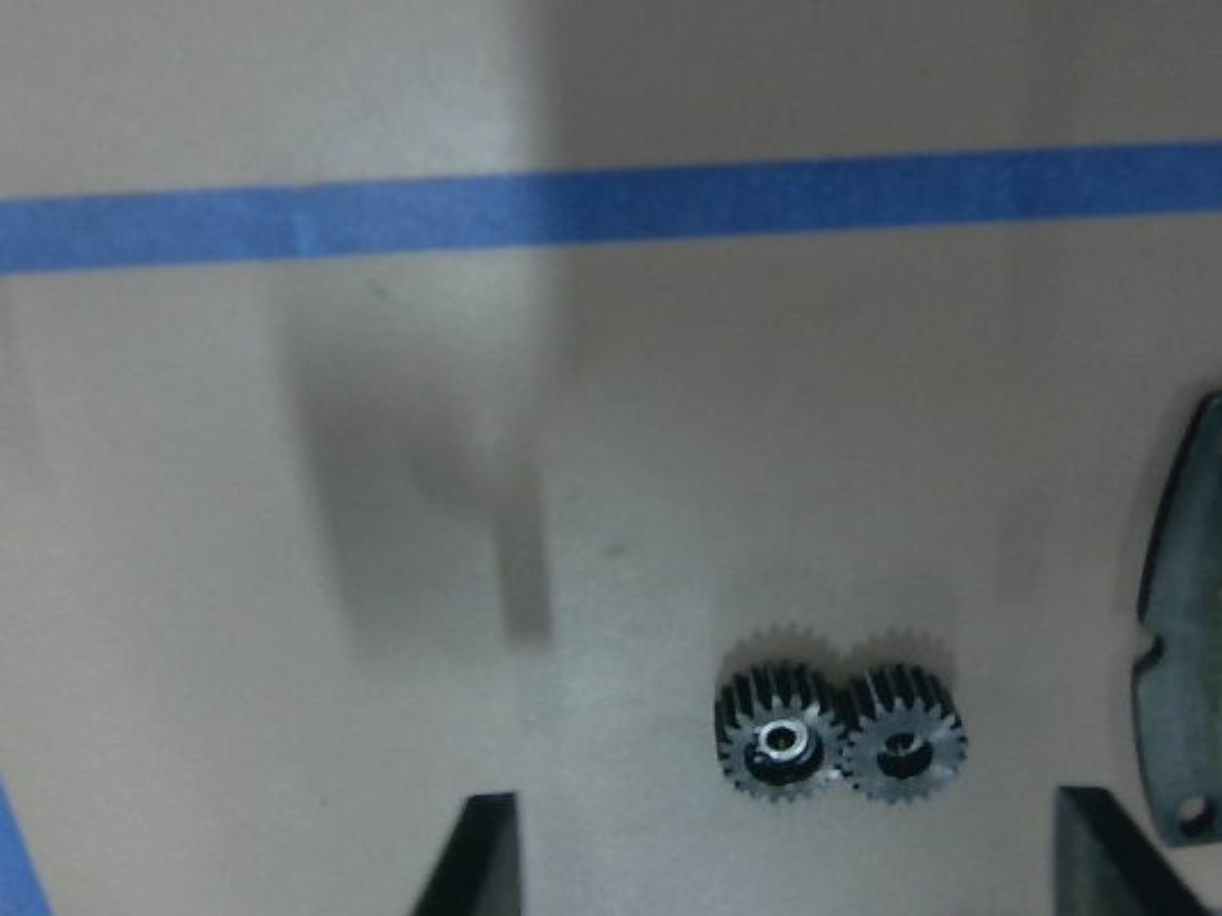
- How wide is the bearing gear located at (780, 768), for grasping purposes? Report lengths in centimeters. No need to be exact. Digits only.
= 2
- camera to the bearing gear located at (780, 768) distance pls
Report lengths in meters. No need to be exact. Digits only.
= 0.18
